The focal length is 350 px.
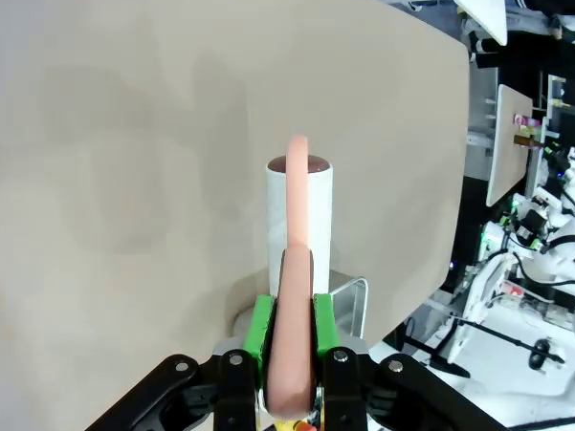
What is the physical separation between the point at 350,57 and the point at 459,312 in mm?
1768

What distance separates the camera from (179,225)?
29.4 cm

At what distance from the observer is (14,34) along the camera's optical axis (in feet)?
0.530

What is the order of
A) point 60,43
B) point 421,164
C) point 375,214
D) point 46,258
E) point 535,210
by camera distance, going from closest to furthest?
1. point 60,43
2. point 46,258
3. point 375,214
4. point 421,164
5. point 535,210

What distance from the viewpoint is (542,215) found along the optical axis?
0.730m

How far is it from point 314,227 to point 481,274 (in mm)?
1844

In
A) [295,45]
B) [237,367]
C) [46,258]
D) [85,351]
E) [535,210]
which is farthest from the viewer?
[535,210]

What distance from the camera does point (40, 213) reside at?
8.17 inches

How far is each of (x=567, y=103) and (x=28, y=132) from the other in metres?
4.837

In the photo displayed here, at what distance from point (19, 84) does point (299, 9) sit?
279 millimetres

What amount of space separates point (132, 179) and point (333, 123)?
243 mm

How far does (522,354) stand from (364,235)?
380.3 centimetres

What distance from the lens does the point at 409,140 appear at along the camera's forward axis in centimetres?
54.1

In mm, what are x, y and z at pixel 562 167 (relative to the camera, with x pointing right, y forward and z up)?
(1427, 1399, 258)

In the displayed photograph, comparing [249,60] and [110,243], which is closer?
[110,243]

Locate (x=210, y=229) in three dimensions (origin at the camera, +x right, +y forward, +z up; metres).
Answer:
(-0.072, 0.317, -0.013)

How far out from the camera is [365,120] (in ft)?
1.464

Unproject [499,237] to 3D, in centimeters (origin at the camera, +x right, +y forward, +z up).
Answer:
(113.6, 162.2, -11.2)

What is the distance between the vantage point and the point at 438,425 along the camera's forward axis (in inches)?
3.10

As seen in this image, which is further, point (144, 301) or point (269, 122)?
point (269, 122)

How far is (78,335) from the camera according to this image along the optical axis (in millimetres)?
243

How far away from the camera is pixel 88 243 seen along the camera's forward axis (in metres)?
0.239

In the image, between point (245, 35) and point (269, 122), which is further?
point (269, 122)
